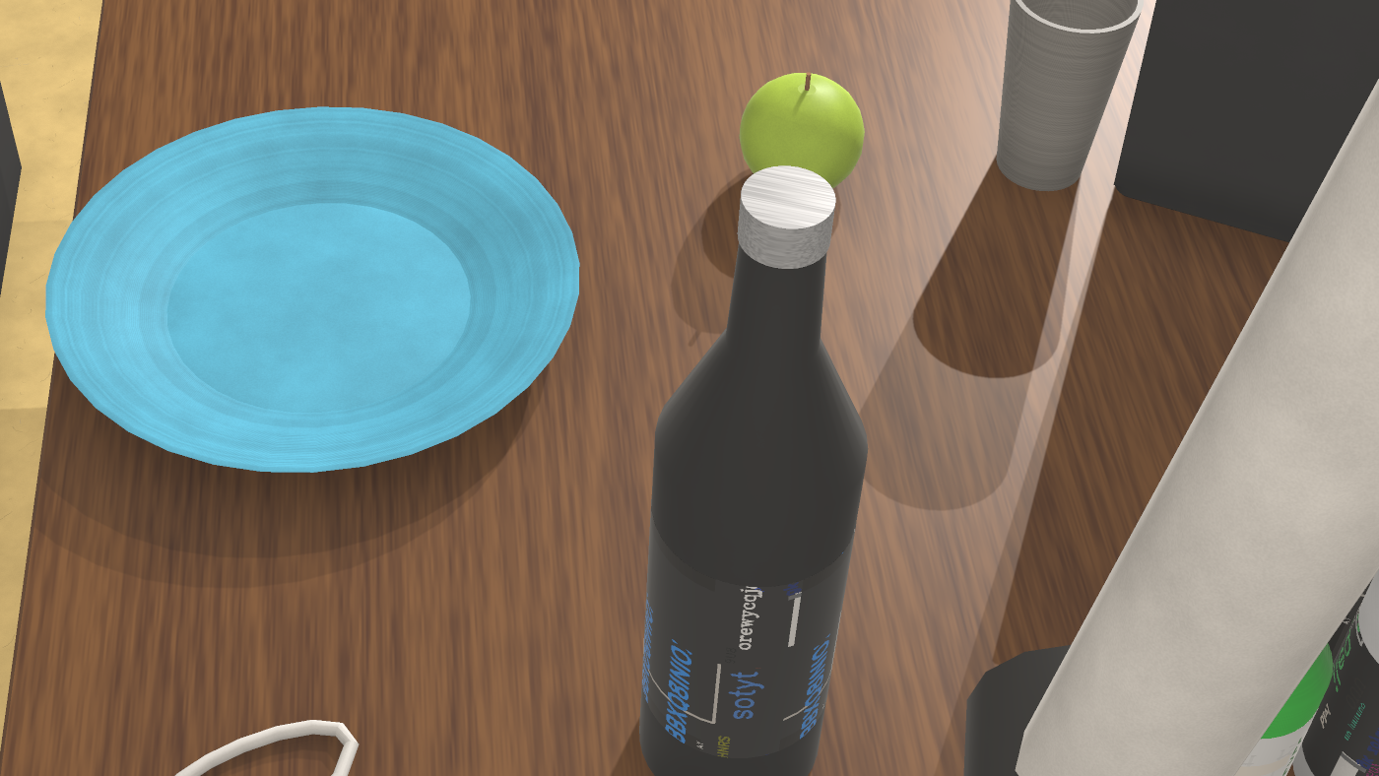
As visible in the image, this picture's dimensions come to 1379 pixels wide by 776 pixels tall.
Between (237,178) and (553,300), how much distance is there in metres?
0.192

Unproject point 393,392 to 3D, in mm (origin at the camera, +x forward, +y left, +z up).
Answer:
(984, 142, -2)

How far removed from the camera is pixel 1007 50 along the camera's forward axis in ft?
3.521

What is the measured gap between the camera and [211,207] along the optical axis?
1.061m

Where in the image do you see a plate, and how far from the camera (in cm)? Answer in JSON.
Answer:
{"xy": [312, 290], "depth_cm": 103.0}

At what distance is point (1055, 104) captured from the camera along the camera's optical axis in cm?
106.5

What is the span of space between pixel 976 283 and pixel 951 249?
2.7 centimetres

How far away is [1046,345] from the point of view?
1.034 metres

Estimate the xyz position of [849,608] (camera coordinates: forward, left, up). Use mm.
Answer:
(914, -71, -98)

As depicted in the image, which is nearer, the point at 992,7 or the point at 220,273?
the point at 220,273

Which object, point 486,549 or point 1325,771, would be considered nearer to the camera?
point 1325,771

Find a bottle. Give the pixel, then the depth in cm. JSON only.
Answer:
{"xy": [754, 511], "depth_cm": 70.2}

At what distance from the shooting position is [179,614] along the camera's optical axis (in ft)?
2.932

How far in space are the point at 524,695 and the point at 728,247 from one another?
0.299 metres

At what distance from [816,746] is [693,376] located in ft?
0.684

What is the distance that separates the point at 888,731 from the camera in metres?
0.870

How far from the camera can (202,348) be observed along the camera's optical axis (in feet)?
3.276

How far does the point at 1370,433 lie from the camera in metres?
0.481
